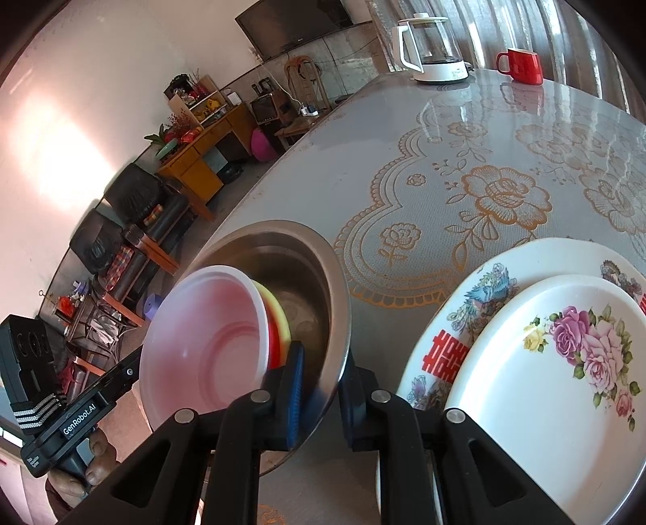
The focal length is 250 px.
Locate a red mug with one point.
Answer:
(523,67)

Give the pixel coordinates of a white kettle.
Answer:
(434,49)

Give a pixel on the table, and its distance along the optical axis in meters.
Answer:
(464, 133), 0.229 meters

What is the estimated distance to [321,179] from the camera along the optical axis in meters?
0.283

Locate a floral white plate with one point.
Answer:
(565, 388)

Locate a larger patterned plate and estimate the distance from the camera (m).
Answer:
(477, 307), 0.098 m

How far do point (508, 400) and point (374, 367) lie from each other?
0.082 m

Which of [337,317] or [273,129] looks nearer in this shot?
[337,317]

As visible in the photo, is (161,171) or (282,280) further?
(161,171)

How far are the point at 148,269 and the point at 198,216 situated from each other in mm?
814

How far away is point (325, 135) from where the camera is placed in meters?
0.365

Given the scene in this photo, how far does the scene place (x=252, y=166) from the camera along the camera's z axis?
2.590 m

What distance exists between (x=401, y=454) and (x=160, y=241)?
2.536 metres

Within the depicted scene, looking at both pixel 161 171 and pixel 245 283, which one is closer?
pixel 245 283

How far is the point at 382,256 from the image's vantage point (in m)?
0.183

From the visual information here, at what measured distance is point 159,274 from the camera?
223.3cm

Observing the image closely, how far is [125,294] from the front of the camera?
1833 millimetres

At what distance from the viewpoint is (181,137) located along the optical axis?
2.029m

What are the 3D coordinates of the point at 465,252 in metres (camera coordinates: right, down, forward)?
(0.105, -0.021, 0.153)

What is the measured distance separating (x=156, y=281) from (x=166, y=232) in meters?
0.540

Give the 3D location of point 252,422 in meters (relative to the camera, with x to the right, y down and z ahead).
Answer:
(-0.020, 0.043, 0.065)

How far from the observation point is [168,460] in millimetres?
44
